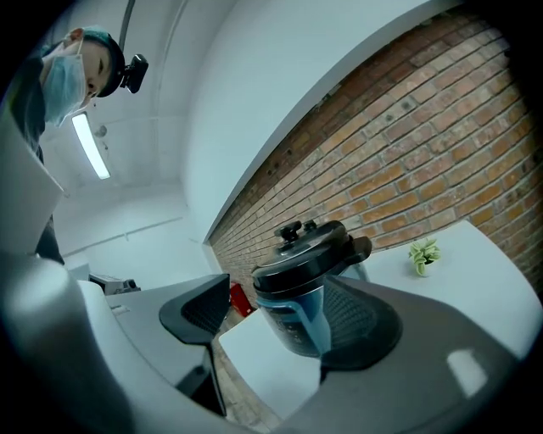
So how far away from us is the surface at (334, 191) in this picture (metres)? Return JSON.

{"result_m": 0.536}

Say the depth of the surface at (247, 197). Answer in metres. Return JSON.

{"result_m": 1.034}

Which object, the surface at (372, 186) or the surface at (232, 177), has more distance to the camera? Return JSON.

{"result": "surface at (232, 177)"}

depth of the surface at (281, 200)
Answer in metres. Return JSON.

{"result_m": 0.779}

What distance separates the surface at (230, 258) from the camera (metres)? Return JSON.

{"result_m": 1.759}

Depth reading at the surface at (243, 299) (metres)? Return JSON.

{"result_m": 1.721}

